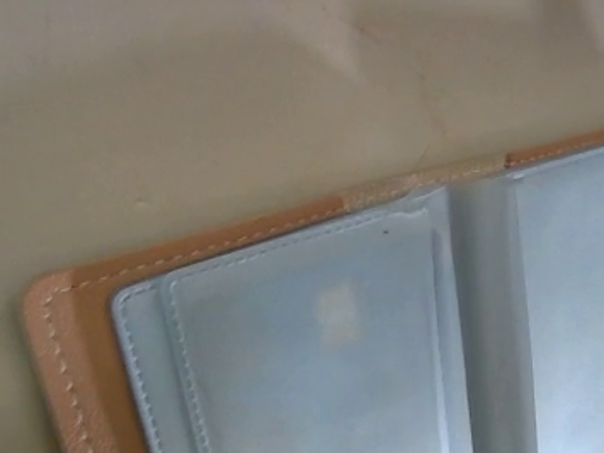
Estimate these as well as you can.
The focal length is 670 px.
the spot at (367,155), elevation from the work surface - 0.0 centimetres
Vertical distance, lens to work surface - 10.9 centimetres
